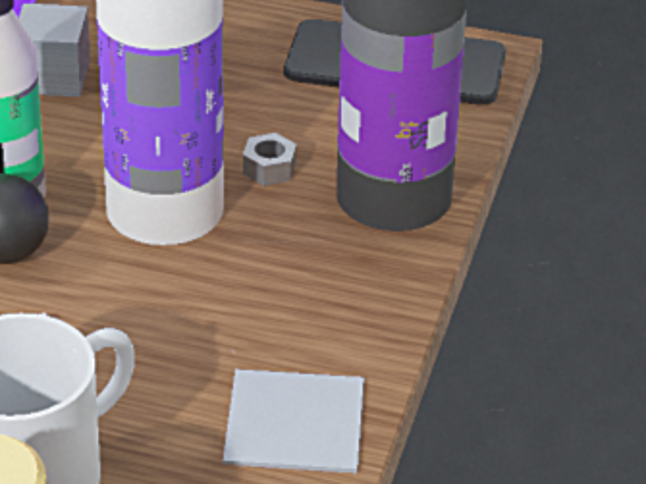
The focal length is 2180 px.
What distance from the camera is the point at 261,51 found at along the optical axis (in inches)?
61.15

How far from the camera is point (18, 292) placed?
1.343 metres

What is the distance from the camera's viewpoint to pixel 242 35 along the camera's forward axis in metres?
1.568

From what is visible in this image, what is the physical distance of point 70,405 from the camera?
114.9 centimetres

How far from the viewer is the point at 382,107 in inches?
52.70

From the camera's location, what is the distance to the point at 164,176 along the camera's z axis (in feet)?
4.421

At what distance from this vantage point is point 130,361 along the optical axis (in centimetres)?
122.8

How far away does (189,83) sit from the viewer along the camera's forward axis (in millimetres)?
1309
